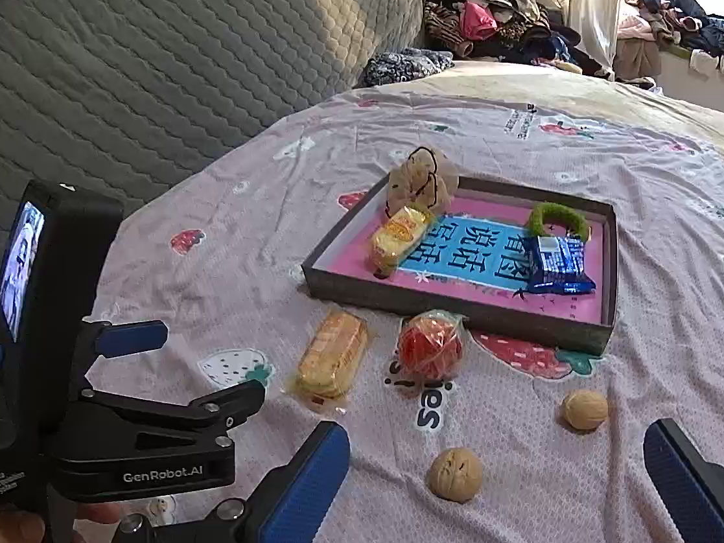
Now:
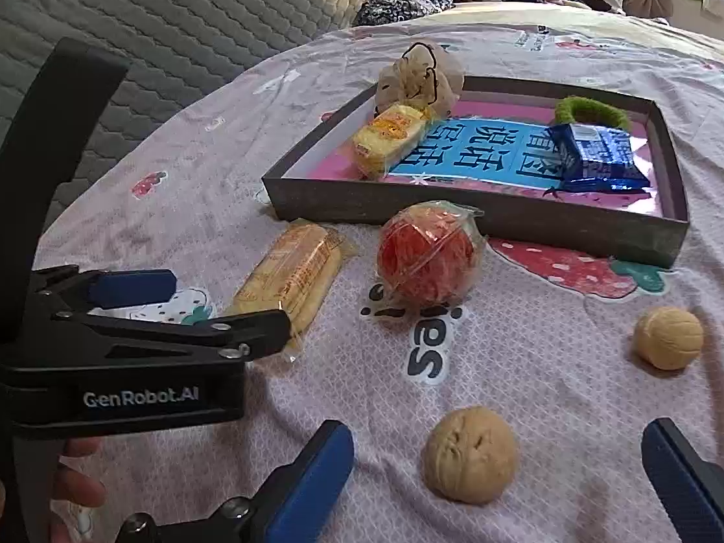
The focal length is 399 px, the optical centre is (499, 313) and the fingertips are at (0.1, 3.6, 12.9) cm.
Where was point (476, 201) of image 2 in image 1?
[464, 306]
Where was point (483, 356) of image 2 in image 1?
[464, 415]
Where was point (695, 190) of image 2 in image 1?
[633, 288]
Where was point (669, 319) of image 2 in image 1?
[583, 398]
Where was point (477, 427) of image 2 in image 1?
[461, 458]
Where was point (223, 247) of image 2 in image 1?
[270, 318]
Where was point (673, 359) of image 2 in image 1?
[585, 423]
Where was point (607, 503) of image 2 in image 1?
[534, 506]
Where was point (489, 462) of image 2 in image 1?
[466, 477]
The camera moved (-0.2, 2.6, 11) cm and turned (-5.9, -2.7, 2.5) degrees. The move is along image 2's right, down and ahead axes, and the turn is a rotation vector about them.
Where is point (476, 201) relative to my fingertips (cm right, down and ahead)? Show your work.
Same point in image 1: (464, 306)
Lens distortion: small
Corrected for the turn = (464, 306) rotated by (5.9, 2.7, -2.5) degrees = (482, 266)
Disparity in y = 266 - 201 = 65 px
Pixels from centre = 266 - 313 = -47 px
Depth = (focal length * move down - pixels from centre * move ahead) / disparity = (399 * 2.6 - (-47) * 11) / 65 = (1037.4 - (-517)) / 65 = 1554.4 / 65 = 23.9 cm
Right of the camera ~ -1.4 cm
Down from the camera ~ -7.0 cm
From the fingertips = (right, down, depth) - fingertips = (-1.4, -7.0, 23.9) - (0.1, 3.6, 12.9) = (-1.5, -10.6, 11.0) cm
Would closing now pinch that exact spot? no
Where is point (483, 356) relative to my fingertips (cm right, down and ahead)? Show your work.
Same point in image 1: (464, 415)
Lens distortion: too large to triangulate
Depth ~ 18.1 cm
Right of the camera = (x - centre x) * depth / focal length = (483 - 499) * 18.1 / 399 = -0.7 cm
Down from the camera = (y - centre y) * depth / focal length = (356 - 313) * 18.1 / 399 = 2.0 cm
From the fingertips = (right, down, depth) - fingertips = (-0.7, 2.0, 18.1) - (0.1, 3.6, 12.9) = (-0.8, -1.6, 5.2) cm
Would closing now pinch that exact spot? no
